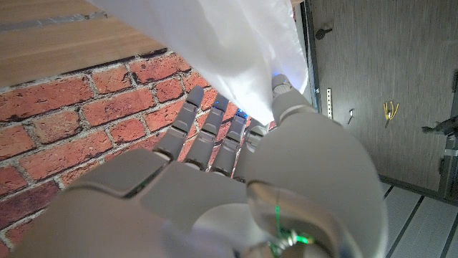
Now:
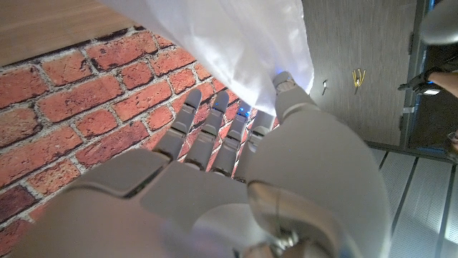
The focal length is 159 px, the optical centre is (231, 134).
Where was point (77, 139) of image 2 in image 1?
[108, 143]
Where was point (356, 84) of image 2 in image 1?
[387, 116]
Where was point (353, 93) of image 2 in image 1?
[383, 126]
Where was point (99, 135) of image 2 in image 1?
[128, 142]
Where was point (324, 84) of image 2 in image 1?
[350, 113]
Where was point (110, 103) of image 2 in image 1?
[142, 113]
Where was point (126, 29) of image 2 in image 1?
[166, 48]
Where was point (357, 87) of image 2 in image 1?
[388, 119]
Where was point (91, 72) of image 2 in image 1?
[130, 84]
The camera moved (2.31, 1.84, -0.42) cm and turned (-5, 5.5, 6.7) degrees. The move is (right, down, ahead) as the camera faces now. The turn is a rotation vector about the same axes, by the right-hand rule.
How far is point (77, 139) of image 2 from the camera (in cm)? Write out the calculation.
Same point in image 1: (108, 143)
Lens distortion: small
Without the rotation = (108, 143) rotated by (5, -5.5, -6.7) degrees = (84, 146)
Parallax in x = 84 - 77 = 7 px, too small to triangulate
Depth by eye: about 43.8 cm
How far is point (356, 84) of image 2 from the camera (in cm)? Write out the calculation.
Same point in image 1: (387, 116)
Lens distortion: small
Without the rotation = (387, 116) rotated by (5, -5.5, -6.7) degrees = (358, 88)
Parallax in y = 88 - 84 = 4 px, too small to triangulate
Depth by eye: about 154.8 cm
